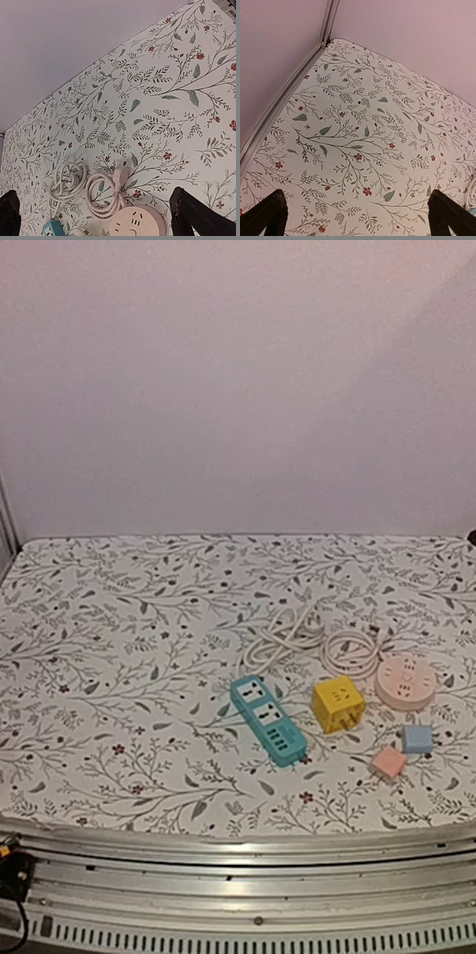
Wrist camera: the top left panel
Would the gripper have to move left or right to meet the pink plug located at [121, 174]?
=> right
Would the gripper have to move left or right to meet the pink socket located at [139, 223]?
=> right
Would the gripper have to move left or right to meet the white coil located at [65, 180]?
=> left
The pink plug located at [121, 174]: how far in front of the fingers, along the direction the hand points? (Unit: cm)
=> Something like 16.7 cm.
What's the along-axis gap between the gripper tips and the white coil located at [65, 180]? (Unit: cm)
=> I'd say 26.2 cm.
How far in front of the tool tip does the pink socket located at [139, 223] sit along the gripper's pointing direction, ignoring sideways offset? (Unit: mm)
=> 83 mm ahead.
